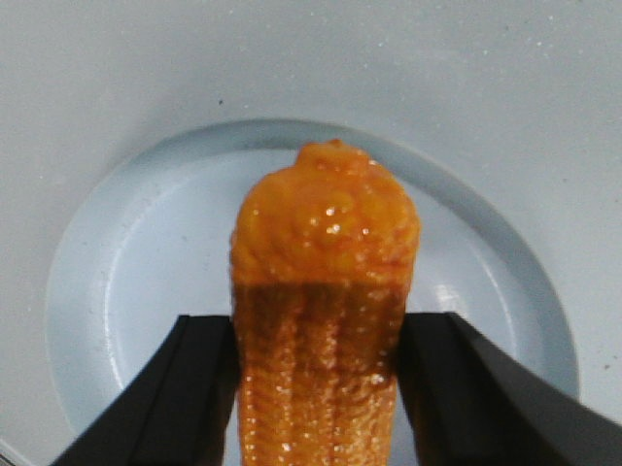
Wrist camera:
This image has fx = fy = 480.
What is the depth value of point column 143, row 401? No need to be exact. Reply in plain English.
It's 83 mm away.

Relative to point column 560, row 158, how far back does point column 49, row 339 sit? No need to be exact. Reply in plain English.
Point column 49, row 339 is farther by 42 mm.

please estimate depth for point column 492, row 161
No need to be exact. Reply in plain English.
The depth is 144 mm.

